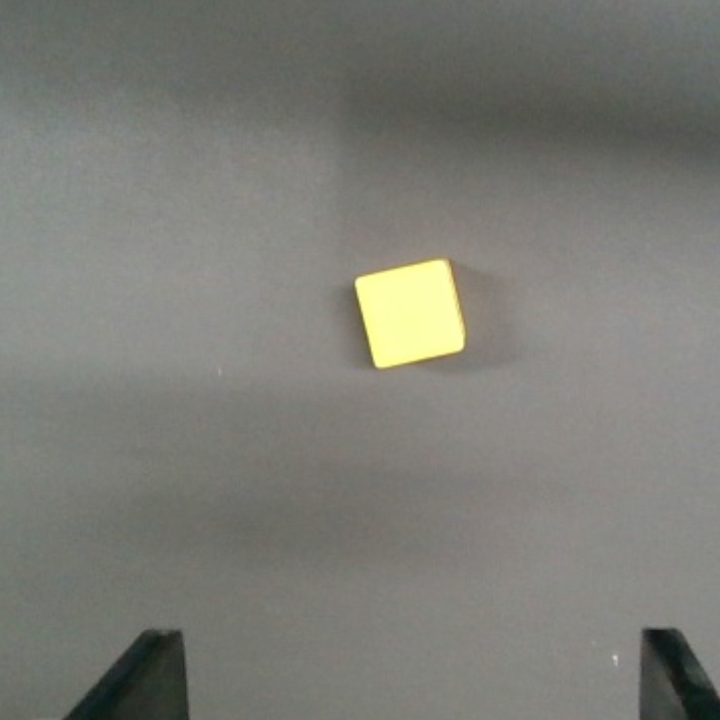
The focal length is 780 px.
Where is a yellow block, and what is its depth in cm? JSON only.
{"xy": [410, 303], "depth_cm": 41.4}
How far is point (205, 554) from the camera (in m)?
0.495
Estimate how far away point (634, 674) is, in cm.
50.1
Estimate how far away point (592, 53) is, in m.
0.439
